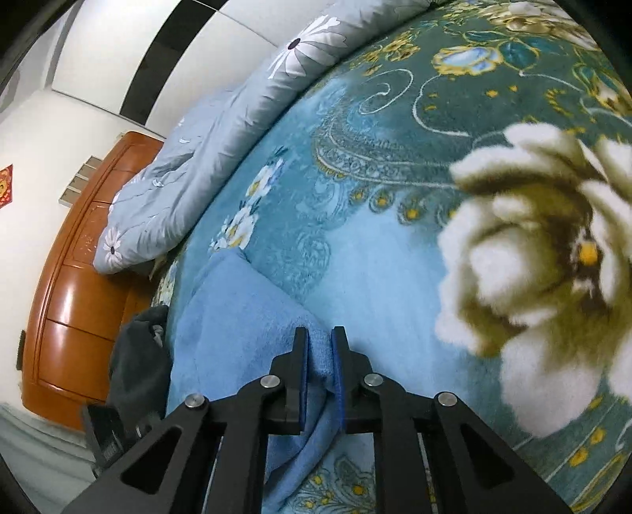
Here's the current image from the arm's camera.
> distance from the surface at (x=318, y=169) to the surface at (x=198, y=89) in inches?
68.6 inches
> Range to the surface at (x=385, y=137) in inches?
6.9 inches
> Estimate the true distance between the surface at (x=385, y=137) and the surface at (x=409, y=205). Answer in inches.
3.1 inches
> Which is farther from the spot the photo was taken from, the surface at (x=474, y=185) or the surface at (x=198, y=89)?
The surface at (x=198, y=89)
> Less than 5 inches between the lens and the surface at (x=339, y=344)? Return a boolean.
True
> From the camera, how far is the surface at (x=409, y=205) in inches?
5.5 inches
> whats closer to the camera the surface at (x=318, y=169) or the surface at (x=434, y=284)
The surface at (x=434, y=284)
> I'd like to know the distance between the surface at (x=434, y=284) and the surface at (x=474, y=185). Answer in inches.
2.4 inches
